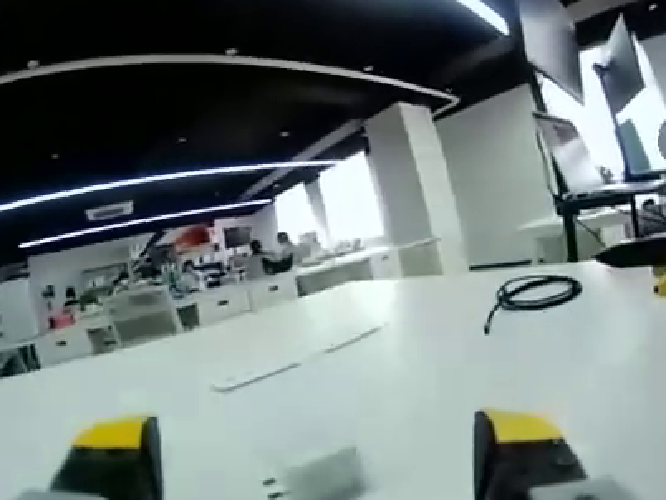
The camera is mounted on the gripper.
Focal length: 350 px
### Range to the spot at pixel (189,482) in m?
0.22 meters

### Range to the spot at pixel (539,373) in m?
0.28 meters

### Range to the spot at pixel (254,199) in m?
6.23 meters

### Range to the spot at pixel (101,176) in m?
4.01 meters

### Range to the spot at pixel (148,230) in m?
5.65 meters

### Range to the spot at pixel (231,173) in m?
5.48 meters

